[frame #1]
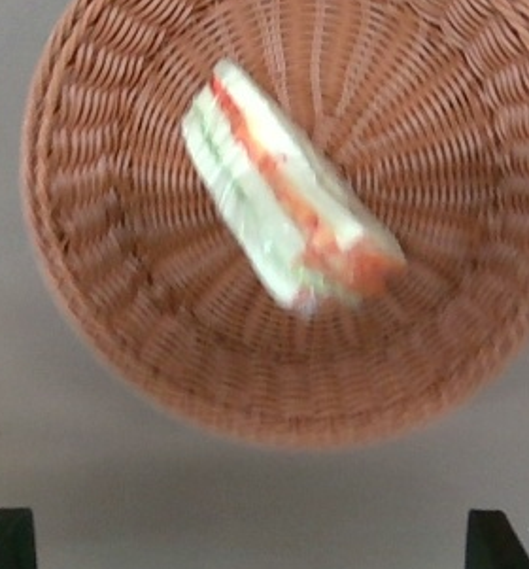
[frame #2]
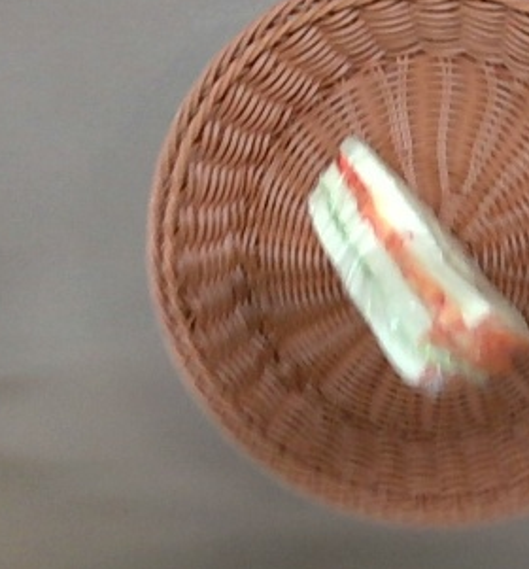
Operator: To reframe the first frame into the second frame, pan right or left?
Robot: left
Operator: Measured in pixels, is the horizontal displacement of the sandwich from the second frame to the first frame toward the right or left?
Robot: left
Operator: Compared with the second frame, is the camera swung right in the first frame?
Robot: yes
